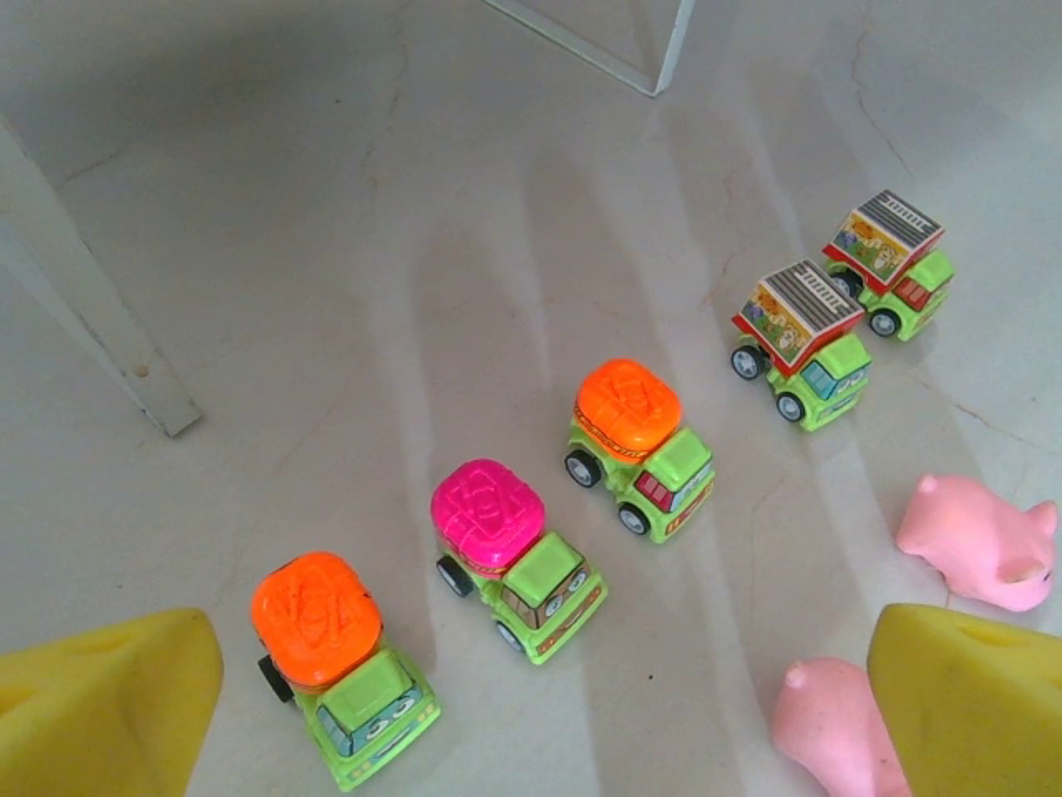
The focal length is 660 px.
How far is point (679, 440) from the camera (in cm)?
19.1
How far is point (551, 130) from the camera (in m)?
0.32
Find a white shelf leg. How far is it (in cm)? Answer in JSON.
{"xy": [60, 273], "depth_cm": 14.7}
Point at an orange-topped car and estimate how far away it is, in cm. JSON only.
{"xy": [628, 440], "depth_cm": 18.8}
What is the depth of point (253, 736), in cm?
16.5
